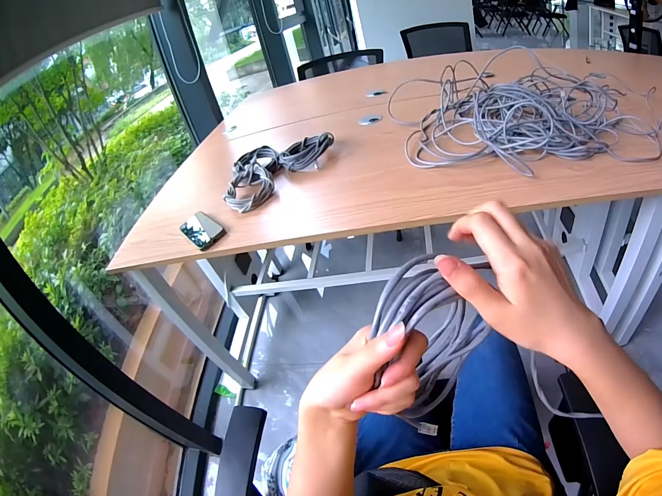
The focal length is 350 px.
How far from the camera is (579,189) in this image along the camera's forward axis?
0.502m

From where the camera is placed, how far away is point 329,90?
156.6cm

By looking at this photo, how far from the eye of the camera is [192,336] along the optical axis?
3.753ft

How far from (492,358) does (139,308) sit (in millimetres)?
1570

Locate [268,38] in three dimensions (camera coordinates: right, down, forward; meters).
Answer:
(-0.552, -1.542, 2.263)

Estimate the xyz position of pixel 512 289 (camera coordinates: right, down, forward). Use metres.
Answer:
(0.115, 0.027, 0.200)

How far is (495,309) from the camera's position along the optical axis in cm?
20.4

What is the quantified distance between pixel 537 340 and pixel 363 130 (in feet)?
2.665

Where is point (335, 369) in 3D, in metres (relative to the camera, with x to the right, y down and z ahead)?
(0.001, 0.085, 0.235)

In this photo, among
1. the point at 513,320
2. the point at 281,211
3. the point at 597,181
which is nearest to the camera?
the point at 513,320

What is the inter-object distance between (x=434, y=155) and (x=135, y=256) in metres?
0.746

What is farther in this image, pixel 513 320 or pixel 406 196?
pixel 406 196

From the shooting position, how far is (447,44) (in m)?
1.962

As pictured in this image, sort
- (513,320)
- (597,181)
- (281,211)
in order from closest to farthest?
(513,320) < (597,181) < (281,211)

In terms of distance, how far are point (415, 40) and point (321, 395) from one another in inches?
91.51

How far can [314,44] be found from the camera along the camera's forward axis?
11.411 feet

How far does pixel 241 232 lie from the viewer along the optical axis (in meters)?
0.705

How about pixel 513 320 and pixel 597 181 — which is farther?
pixel 597 181

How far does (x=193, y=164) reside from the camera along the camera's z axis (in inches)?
44.83

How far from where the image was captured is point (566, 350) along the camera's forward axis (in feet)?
0.640

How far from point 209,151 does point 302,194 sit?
63.1cm

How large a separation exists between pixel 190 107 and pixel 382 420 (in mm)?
1436
